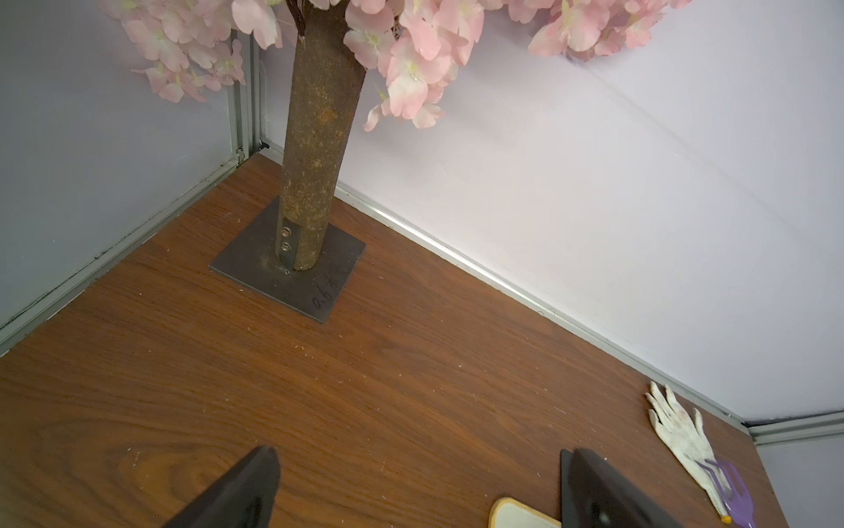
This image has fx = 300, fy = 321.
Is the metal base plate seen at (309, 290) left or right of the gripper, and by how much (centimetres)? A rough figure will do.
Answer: Left: 14 cm
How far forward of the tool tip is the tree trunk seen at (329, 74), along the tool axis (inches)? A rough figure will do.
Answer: About 7 in
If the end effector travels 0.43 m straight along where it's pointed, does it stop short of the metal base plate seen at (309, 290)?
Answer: Nope
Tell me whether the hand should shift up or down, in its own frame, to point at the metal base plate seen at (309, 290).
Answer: Down
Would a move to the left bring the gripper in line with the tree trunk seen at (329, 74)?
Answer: Yep
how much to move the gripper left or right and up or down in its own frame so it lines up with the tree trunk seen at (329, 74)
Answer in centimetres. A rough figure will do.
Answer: Left: 7 cm, then up: 12 cm
